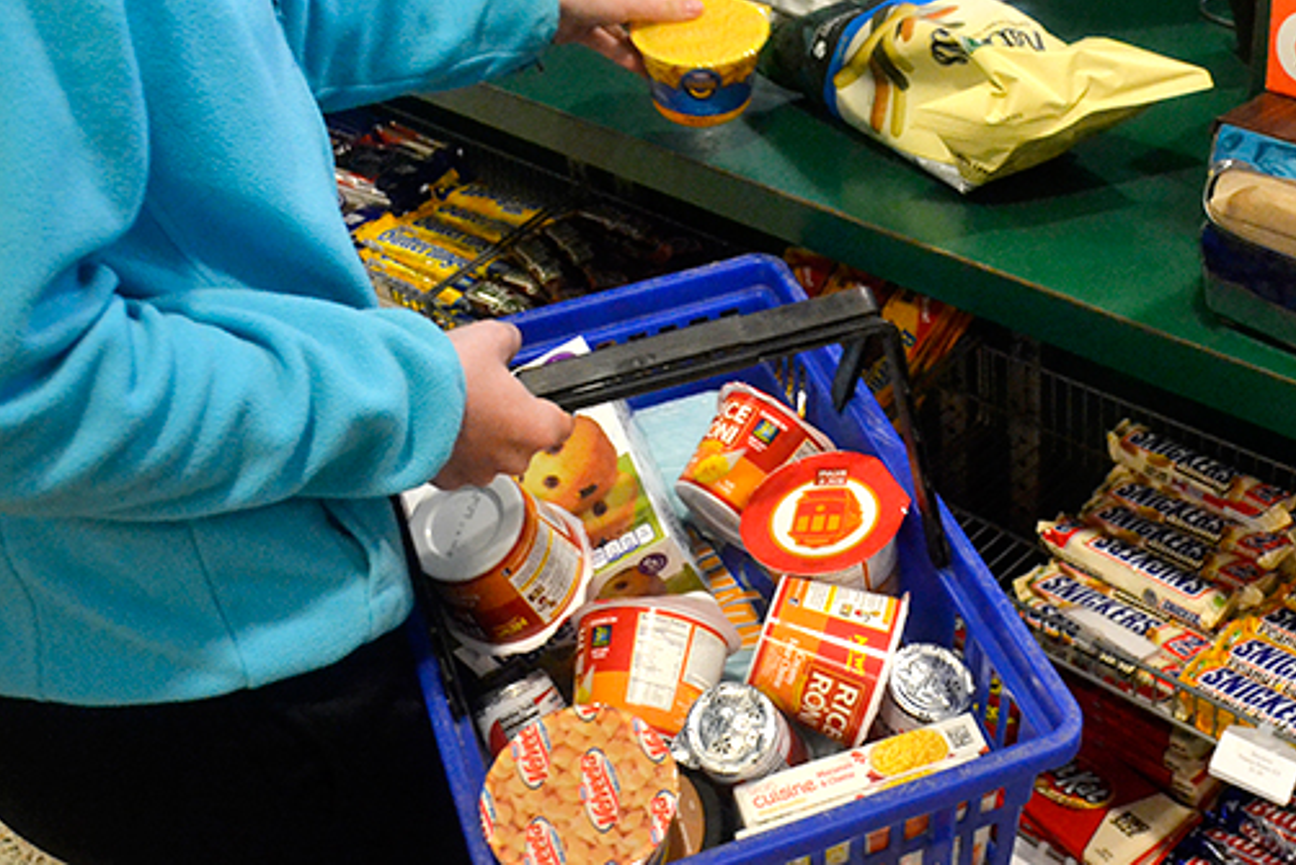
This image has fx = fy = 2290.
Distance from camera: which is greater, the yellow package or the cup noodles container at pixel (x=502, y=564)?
The yellow package
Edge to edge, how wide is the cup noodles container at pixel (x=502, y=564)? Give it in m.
0.09 meters
